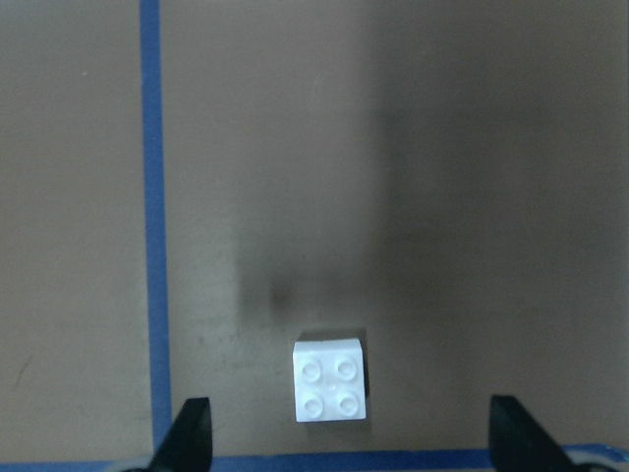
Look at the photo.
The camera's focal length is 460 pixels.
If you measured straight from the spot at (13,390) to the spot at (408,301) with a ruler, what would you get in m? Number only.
0.21

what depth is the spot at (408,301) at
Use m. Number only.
0.23

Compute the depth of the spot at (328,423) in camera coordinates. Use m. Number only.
0.23

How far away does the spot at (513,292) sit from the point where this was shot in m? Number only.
0.22

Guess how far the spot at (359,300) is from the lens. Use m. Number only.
0.23

